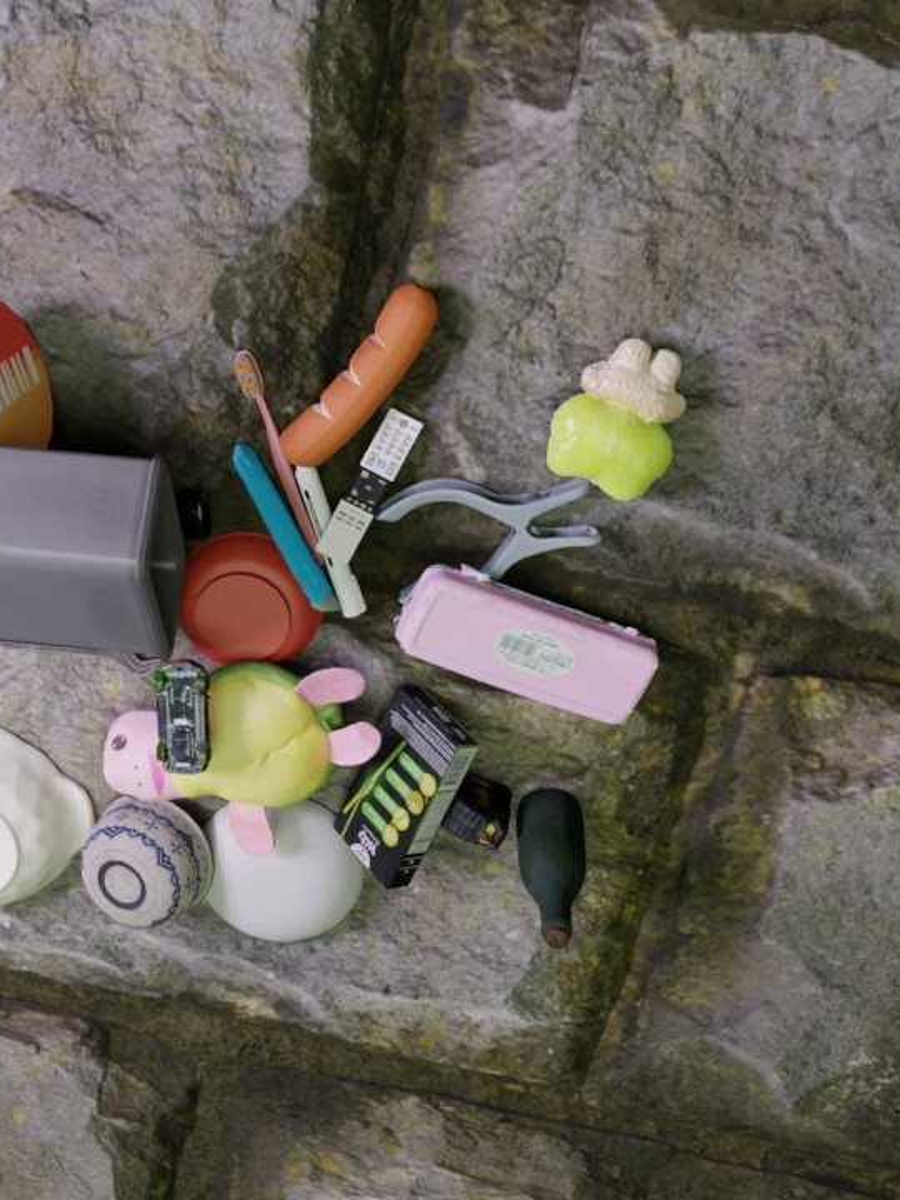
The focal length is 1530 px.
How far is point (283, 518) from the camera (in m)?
1.181
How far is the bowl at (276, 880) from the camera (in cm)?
132.3
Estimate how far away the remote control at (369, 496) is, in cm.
116.7
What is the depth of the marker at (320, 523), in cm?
119.6
